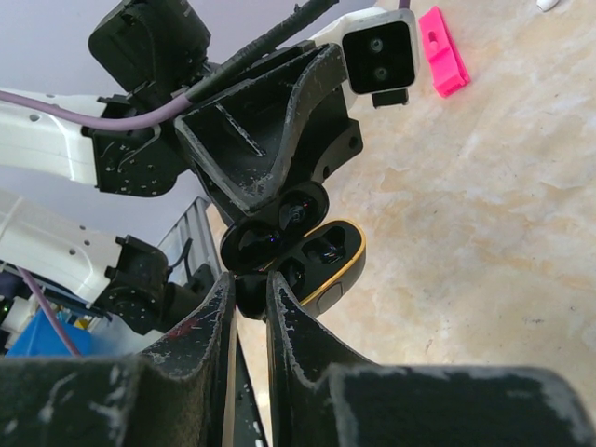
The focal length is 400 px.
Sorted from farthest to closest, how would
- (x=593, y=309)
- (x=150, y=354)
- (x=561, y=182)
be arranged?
1. (x=561, y=182)
2. (x=593, y=309)
3. (x=150, y=354)

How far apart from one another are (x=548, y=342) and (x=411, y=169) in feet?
0.656

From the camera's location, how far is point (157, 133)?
0.289 metres

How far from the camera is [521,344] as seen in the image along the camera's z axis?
0.255m

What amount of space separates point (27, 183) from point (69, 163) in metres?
0.443

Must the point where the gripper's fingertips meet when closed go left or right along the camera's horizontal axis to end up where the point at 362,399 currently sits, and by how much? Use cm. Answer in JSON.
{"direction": "right", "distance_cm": 2.1}

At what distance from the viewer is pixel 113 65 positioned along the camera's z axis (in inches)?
10.52

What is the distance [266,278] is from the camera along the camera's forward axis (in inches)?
5.81

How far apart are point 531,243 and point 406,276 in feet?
0.309

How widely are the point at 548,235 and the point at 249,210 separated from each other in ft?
0.717

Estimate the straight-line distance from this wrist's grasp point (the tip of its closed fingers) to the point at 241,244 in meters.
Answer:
0.020

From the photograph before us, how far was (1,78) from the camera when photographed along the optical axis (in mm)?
566

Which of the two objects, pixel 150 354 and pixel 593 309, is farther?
pixel 593 309

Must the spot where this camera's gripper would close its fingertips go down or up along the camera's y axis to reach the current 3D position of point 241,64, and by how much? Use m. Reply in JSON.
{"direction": "up", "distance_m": 0.104}

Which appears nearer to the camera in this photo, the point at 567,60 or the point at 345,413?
the point at 345,413

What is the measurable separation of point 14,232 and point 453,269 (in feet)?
1.293

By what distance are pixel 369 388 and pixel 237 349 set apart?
5.5cm

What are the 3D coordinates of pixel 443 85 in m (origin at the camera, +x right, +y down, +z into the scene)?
(0.141, -0.135, 0.404)

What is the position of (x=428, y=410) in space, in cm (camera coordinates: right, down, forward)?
(1.0, 1.5, 3.3)

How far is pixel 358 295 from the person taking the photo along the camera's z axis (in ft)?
1.199

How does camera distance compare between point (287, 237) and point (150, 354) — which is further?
point (287, 237)

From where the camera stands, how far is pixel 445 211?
13.59 inches

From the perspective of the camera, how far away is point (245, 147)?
0.190 metres

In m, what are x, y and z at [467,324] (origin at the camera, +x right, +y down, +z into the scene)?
(0.116, 0.069, 0.284)

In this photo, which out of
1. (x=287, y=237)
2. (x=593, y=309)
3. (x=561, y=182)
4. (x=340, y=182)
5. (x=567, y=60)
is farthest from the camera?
(x=340, y=182)

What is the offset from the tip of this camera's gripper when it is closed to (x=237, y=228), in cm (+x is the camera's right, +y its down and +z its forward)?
(-0.8, -1.9, 1.2)

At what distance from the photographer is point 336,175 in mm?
482
